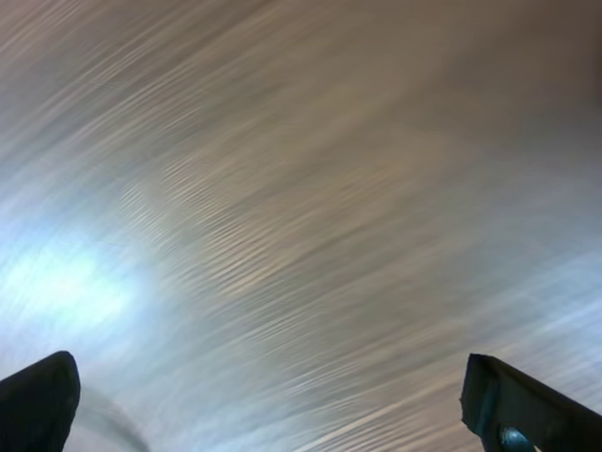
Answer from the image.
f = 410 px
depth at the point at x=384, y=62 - 24.1 centimeters
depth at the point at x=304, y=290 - 26.8 centimeters
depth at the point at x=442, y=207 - 25.5 centimeters
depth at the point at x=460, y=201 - 25.4 centimeters
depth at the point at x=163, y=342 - 28.0 centimeters
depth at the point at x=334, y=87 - 24.5 centimeters
